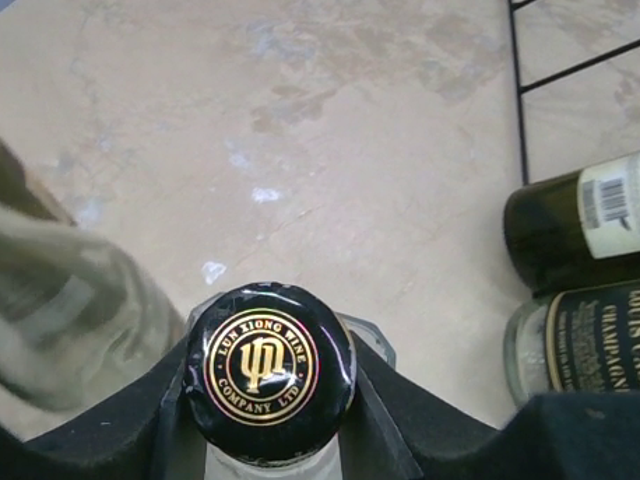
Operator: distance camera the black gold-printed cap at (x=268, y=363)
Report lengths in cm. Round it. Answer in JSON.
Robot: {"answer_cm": 10}
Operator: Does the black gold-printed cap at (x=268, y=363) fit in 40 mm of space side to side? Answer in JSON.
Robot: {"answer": true}
